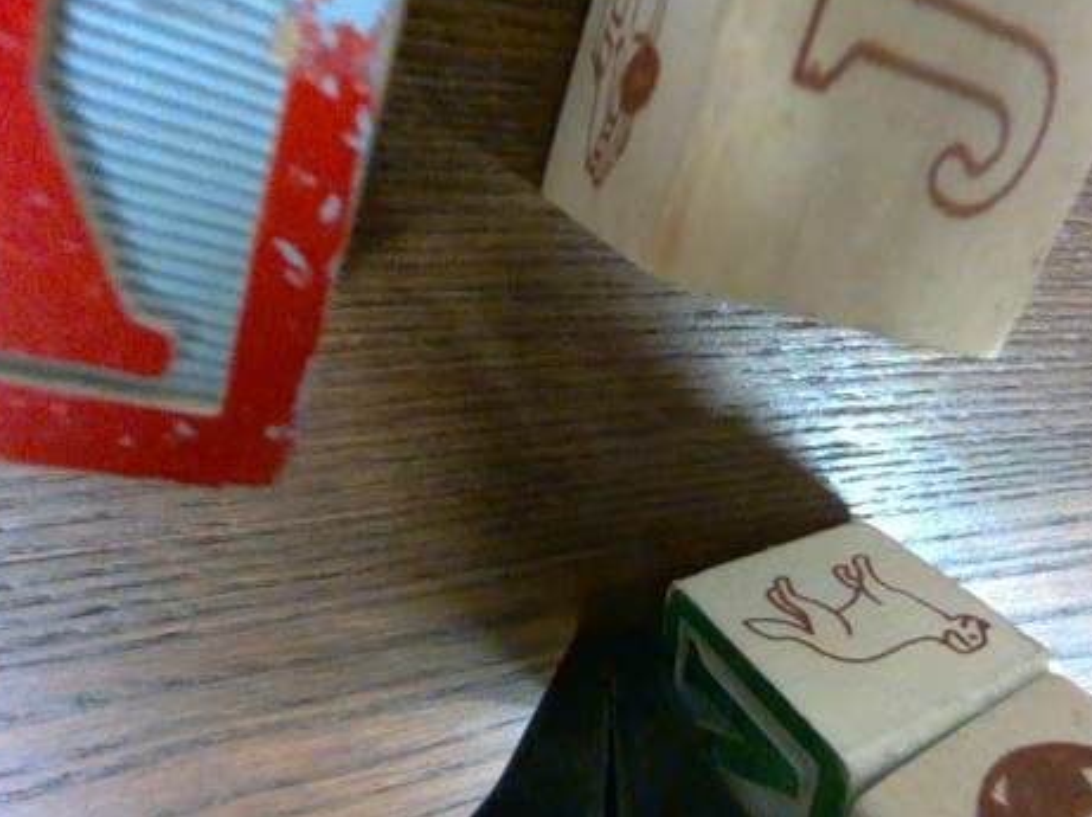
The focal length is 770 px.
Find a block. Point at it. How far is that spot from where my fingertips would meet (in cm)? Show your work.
Where the fingertips would meet: at (609, 671), depth ~ 9.5 cm
Block: at (834, 126), depth ~ 4.4 cm
Forward = object depth - fingertip depth = 4.4 - 9.5 = -5.1 cm
Right of the fingertips ~ 1.4 cm
Down from the fingertips ~ -5.0 cm
Straight-line distance = sqrt(forward**2 + right**2 + down**2) = sqrt((-5.1)**2 + 1.4**2 + (-5.0)**2) = 7.3 cm
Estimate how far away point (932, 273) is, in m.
0.05
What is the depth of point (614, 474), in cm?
8.6
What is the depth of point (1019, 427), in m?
0.11
